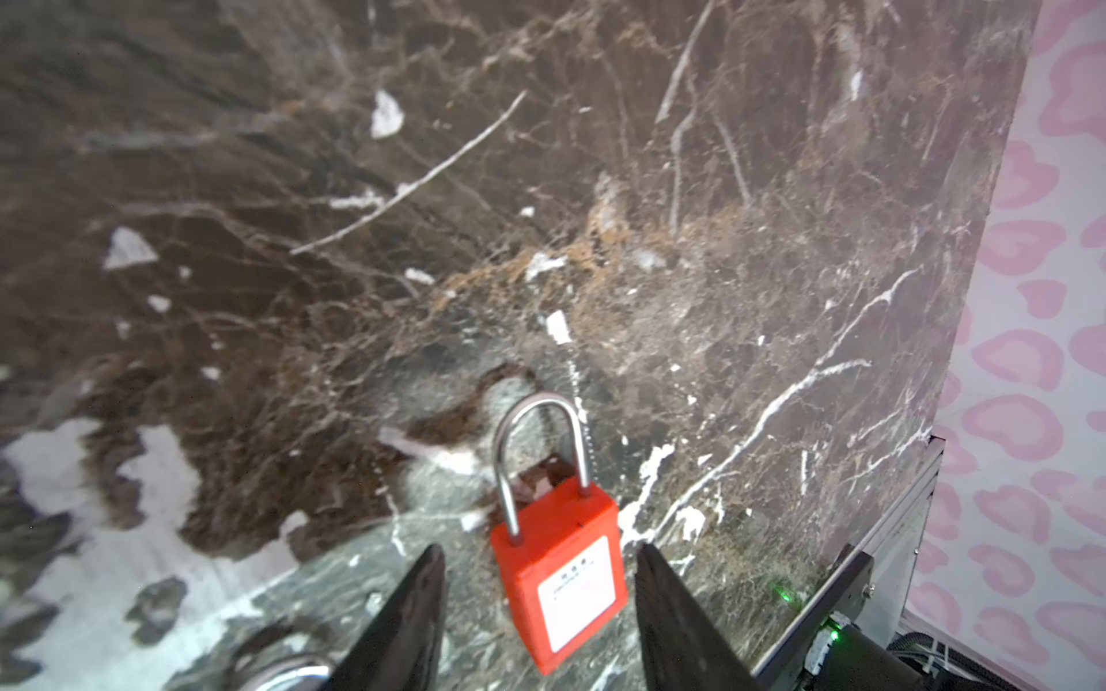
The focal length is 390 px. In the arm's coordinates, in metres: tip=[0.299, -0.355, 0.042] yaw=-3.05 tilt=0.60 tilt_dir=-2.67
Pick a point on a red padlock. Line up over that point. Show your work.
Red padlock: at (555, 543)
Where the gripper would land: (477, 496)
Error right in the image ≈ 0.016 m
Error up in the image ≈ -0.010 m
Image right, in the arm's axes = (cos(yaw), sin(yaw)) = (cos(-3.05), sin(-3.05)) = (-0.996, -0.091)
Image up, in the arm's axes = (-sin(yaw), cos(yaw)) = (0.091, -0.996)
Move = error right × image right + error up × image up = 0.016 × (-0.996, -0.091) + (-0.010) × (0.091, -0.996) = (-0.017, 0.009) m
Target = tip + move = (0.299, -0.355) + (-0.017, 0.009) = (0.282, -0.346) m
Distance to move = √((-0.017)² + 0.009²) = 0.019 m
Already lined up (within 0.02 m)? 0.019 < 0.02, so yes
